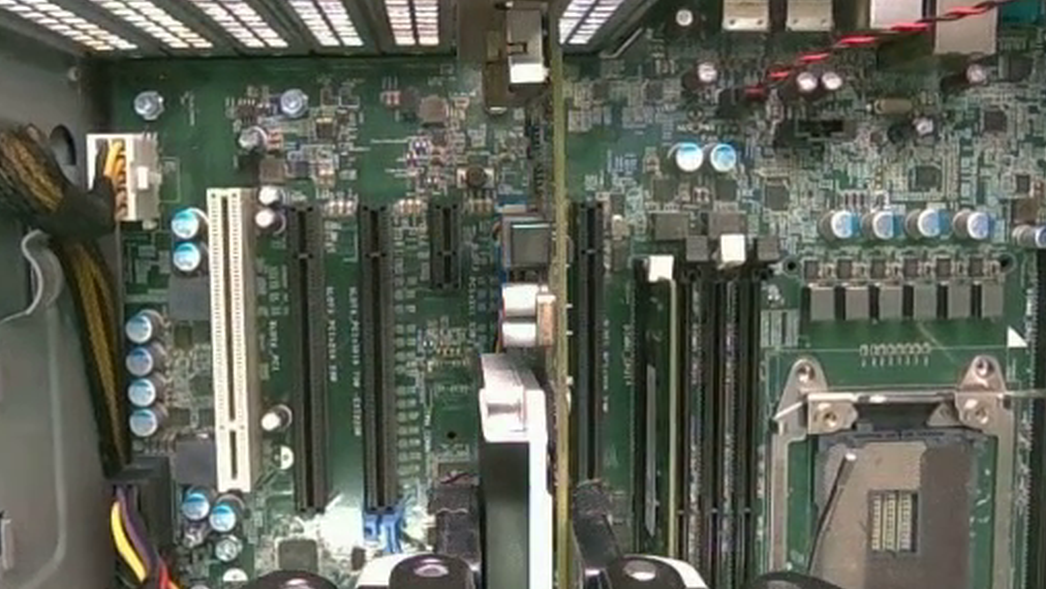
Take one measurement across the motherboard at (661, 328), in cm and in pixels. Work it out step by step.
True size ~ 27.5 cm
Edges: (127, 311), (1036, 340)
Size in pixels = sqrt((1036 - 127)**2 + (340 - 311)**2) = 909 px
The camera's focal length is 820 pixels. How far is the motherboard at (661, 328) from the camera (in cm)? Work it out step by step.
Distance from the camera = focal length * true size / size in pixels = 820 * 27.5 / 909 = 24.8 cm
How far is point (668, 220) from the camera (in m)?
0.24
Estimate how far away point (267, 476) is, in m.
0.24
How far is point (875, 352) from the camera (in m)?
0.25
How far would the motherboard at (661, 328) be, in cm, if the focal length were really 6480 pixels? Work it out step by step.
Distance from the camera = focal length * true size / size in pixels = 6480 * 27.5 / 909 = 196.0 cm
